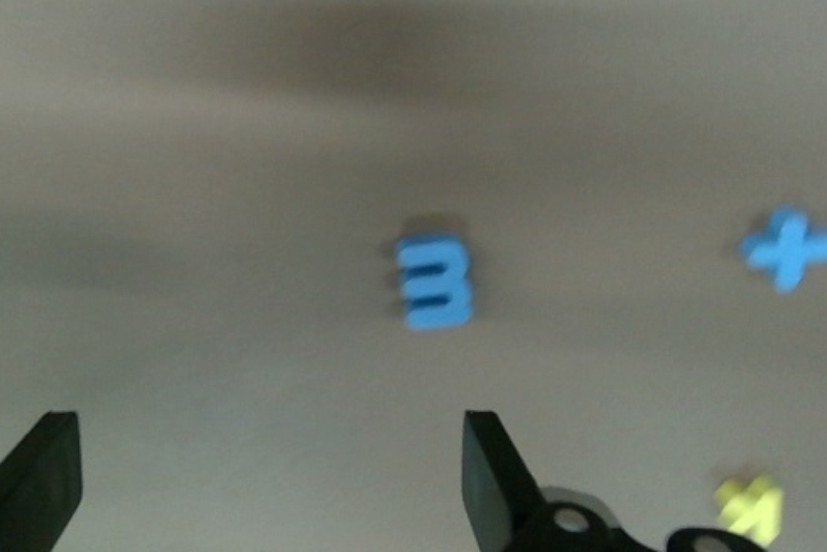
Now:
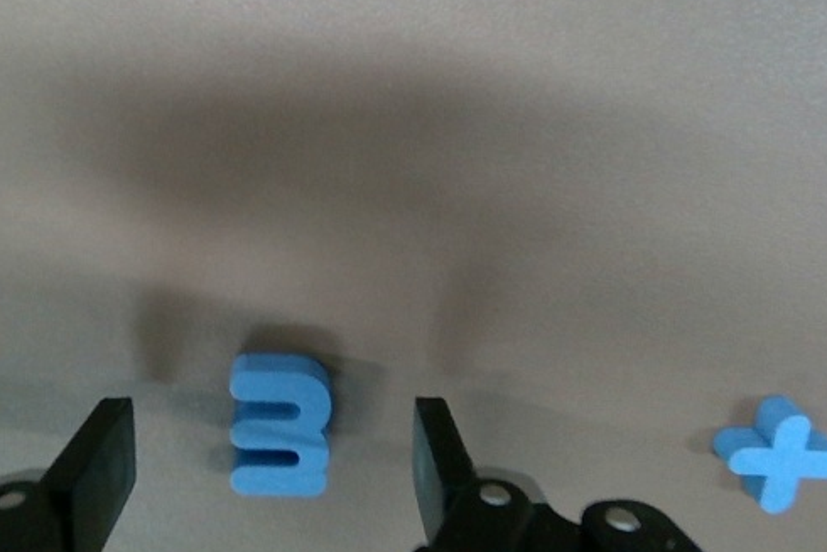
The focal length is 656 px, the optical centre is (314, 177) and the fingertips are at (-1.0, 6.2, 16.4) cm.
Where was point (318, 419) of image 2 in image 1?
[460, 269]
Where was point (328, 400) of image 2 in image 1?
[466, 255]
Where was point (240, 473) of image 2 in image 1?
[411, 316]
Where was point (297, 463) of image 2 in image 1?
[449, 303]
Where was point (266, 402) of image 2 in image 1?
[425, 265]
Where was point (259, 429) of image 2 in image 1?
[421, 284]
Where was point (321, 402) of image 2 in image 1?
[461, 258]
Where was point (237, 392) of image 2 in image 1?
[403, 261]
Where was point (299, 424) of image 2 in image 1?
[448, 276]
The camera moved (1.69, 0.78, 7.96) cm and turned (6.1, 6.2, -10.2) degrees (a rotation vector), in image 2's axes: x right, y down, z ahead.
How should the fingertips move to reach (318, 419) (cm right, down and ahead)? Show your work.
Same point in image 1: (460, 269)
Lens distortion: small
Without the rotation = (460, 269) rotated by (-6.1, -6.2, 10.2) degrees = (365, 358)
Parallax in y = 358 - 419 = -61 px
Pixels from centre = 358 - 177 = 181 px
Depth = (focal length * move down - pixels from centre * move ahead) / parallax = (656 * 0.78 - 181 * 7.96) / (-61) = (511.68 - 1440.76) / (-61) = -929.08 / (-61) = 15.2 cm
Right of the camera = (x - centre x) * depth / focal length = (318 - 314) * 15.2 / 656 = 0.1 cm
Down from the camera = (y - centre y) * depth / focal length = (419 - 177) * 15.2 / 656 = 5.6 cm
From the fingertips = (right, down, depth) - fingertips = (0.1, 5.6, 15.2) - (-1.0, 6.2, 16.4) = (1.1, -0.6, -1.2) cm
Between the fingers? yes
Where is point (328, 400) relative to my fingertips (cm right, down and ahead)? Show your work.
Same point in image 1: (466, 255)
Lens distortion: small
Without the rotation = (466, 255) rotated by (-6.1, -6.2, 10.2) degrees = (373, 344)
Parallax in y = 344 - 400 = -56 px
Pixels from centre = 344 - 177 = 167 px
Depth = (focal length * move down - pixels from centre * move ahead) / parallax = (656 * 0.78 - 167 * 7.96) / (-56) = (511.68 - 1329.32) / (-56) = -817.64 / (-56) = 14.6 cm
Right of the camera = (x - centre x) * depth / focal length = (328 - 314) * 14.6 / 656 = 0.3 cm
Down from the camera = (y - centre y) * depth / focal length = (400 - 177) * 14.6 / 656 = 5.0 cm
From the fingertips = (right, down, depth) - fingertips = (0.3, 5.0, 14.6) - (-1.0, 6.2, 16.4) = (1.3, -1.2, -1.8) cm
Between the fingers? maybe
